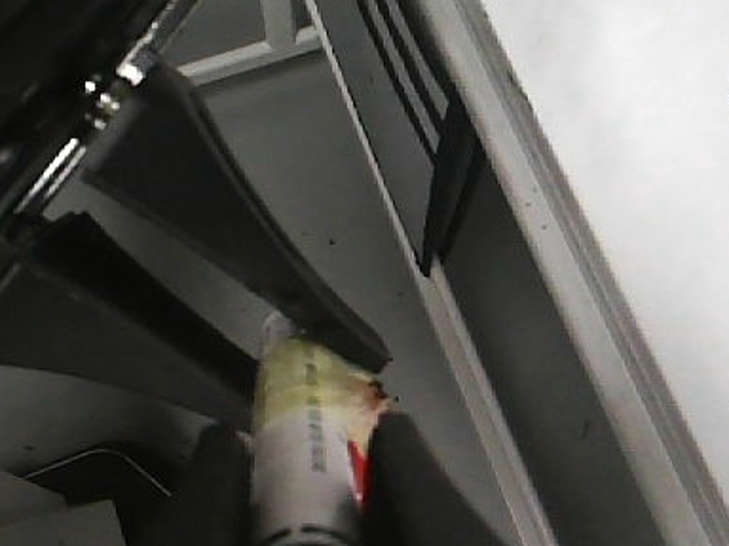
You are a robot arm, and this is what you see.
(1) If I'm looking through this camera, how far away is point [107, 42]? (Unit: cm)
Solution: around 15.6 centimetres
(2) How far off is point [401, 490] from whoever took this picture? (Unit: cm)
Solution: around 9.4 centimetres
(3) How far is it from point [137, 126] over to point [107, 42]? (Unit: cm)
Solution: around 1.8 centimetres
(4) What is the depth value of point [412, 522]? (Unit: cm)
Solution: around 8.8 centimetres
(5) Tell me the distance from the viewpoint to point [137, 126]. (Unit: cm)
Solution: around 14.9 centimetres
